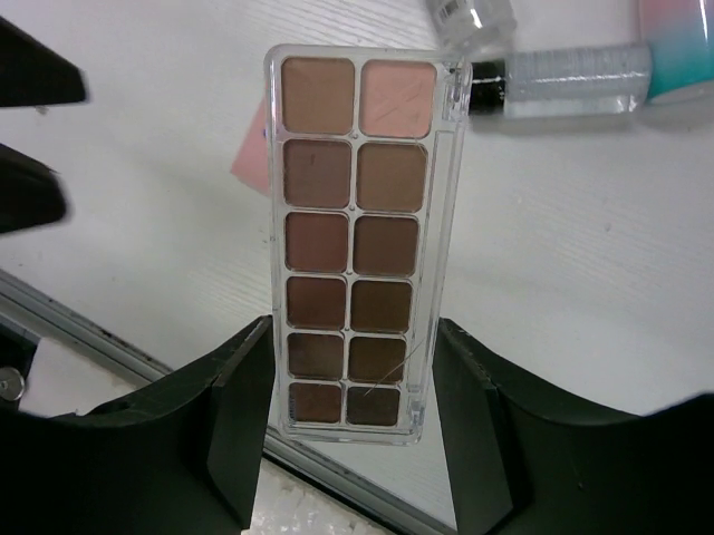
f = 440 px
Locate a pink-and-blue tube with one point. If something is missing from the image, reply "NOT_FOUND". (676,45)
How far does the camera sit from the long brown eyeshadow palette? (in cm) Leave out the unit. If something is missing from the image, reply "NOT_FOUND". 12.8
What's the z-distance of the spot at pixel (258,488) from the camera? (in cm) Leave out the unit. 32.4
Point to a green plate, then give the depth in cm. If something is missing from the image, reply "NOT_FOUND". NOT_FOUND
